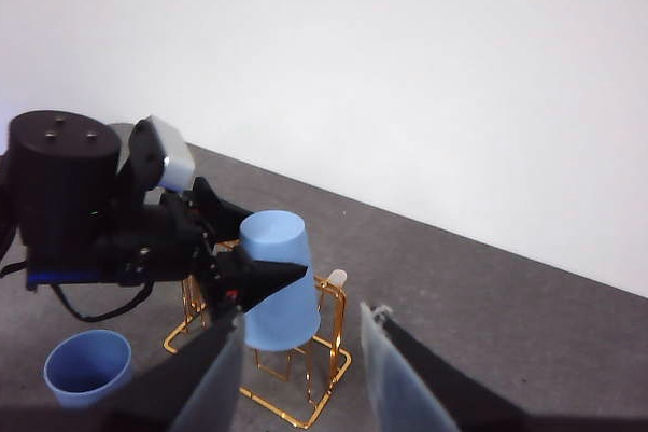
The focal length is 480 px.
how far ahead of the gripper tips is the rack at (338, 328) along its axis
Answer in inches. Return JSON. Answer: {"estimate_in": 13.9}
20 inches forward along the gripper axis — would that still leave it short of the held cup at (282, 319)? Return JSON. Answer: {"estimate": false}
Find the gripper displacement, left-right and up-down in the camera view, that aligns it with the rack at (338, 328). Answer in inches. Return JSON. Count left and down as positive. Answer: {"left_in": -1.2, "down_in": 9.2}
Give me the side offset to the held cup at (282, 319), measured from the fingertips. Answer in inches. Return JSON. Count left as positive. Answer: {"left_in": 1.0}
